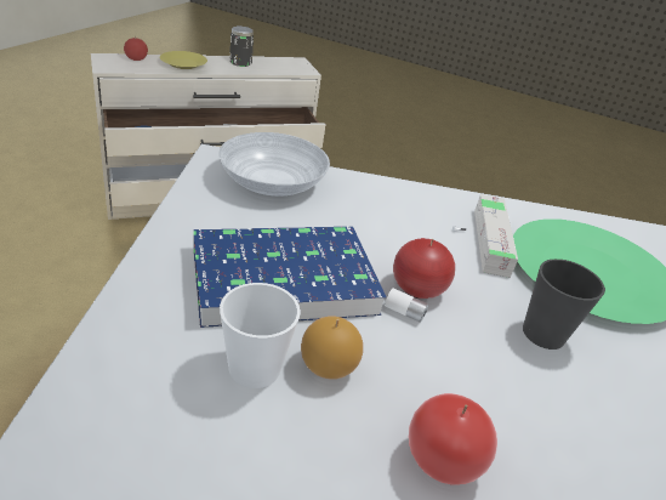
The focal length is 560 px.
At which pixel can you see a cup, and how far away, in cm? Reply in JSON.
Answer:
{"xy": [261, 318], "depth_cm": 62.1}

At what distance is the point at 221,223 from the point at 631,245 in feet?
2.173

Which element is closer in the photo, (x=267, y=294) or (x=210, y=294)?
(x=267, y=294)

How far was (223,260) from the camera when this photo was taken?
0.715 metres

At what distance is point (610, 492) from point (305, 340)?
1.115 ft

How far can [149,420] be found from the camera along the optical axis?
0.549 metres

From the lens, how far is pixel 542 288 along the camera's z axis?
68.0cm

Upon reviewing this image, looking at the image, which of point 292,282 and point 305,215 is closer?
point 292,282

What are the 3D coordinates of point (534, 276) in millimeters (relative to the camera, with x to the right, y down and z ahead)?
(291, 38, 818)

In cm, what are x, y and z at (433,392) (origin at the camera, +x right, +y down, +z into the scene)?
(11.2, 16.0, 63.3)

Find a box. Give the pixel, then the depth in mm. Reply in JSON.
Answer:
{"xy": [495, 237], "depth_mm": 848}

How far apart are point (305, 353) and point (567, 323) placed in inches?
12.73

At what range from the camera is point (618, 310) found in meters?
0.789

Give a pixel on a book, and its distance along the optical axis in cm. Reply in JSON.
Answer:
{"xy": [289, 263], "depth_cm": 72.9}

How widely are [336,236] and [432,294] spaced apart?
16.0 centimetres

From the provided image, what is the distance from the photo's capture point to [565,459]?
1.928 ft

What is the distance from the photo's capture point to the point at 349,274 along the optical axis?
2.393ft

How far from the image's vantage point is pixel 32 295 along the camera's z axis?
1.652m

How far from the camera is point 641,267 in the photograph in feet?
2.916

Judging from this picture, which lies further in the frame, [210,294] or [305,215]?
[305,215]

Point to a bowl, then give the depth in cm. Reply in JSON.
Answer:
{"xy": [273, 163], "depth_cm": 99.1}
